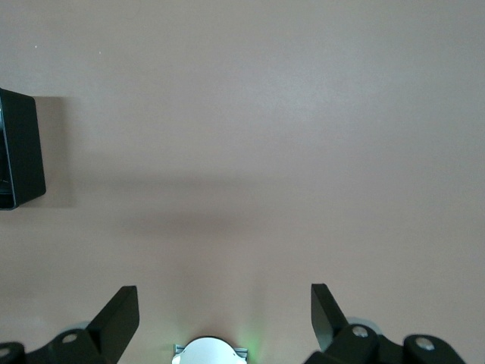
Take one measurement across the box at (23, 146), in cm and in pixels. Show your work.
True size: about 22.5 cm
Edges: (23, 94), (23, 203)
Apparent size = 203 - 94 = 109 px
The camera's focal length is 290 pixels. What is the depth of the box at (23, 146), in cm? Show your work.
Depth = focal length * true size / apparent size = 290 * 22.5 / 109 = 59.9 cm
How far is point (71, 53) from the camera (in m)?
0.620
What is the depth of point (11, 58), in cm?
62.7
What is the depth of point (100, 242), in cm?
69.8
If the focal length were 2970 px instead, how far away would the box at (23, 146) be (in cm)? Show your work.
Depth = focal length * true size / apparent size = 2970 * 22.5 / 109 = 613.1 cm
